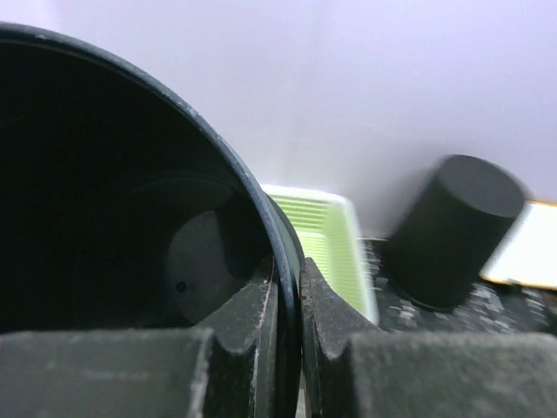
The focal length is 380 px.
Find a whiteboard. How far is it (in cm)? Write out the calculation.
Position in the image: (542, 257)
Edges: (536, 287), (547, 204)
Size in pixels = √((547 − 536)² + (287 − 204)²) = 84 px
Physical size ≈ 18.8 cm
Depth = focal length × physical size ÷ size in pixels = 380 × 18.8 ÷ 84 = 85.0 cm
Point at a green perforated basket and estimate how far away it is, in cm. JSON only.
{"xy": [322, 215], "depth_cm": 79.4}
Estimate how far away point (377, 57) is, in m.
0.610
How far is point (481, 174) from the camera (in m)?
0.725
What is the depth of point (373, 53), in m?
0.605
